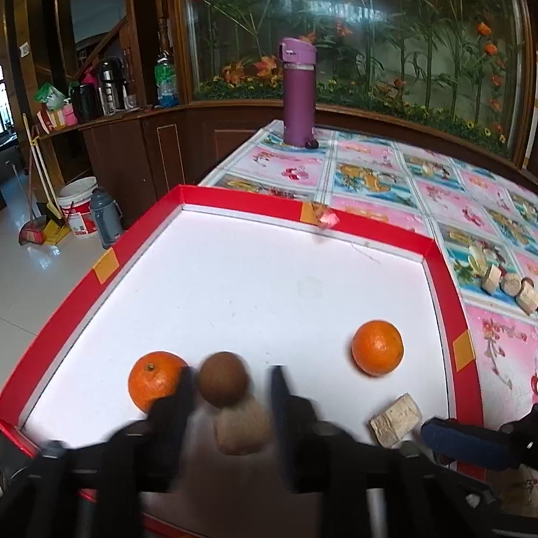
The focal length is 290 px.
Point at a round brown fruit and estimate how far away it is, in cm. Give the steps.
Position in the image: (223, 380)
Edges: (213, 354), (231, 406)
Apparent size = sqrt((231 - 213)^2 + (406 - 354)^2) = 55 px
True size: about 2.2 cm
Depth = focal length * true size / apparent size = 290 * 2.2 / 55 = 11.6 cm
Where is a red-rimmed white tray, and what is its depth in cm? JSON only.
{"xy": [218, 269], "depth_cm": 22.0}
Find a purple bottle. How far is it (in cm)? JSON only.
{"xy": [301, 126], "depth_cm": 44.9}
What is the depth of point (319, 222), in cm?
23.6
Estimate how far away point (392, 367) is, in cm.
13.9
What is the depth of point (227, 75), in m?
1.066
